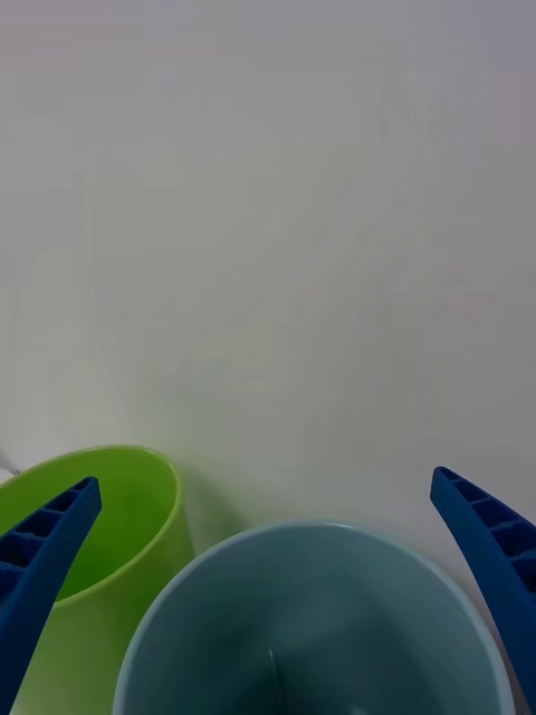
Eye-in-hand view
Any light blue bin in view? Yes
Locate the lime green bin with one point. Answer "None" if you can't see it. column 105, row 559
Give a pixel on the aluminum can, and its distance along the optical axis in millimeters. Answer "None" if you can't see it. None
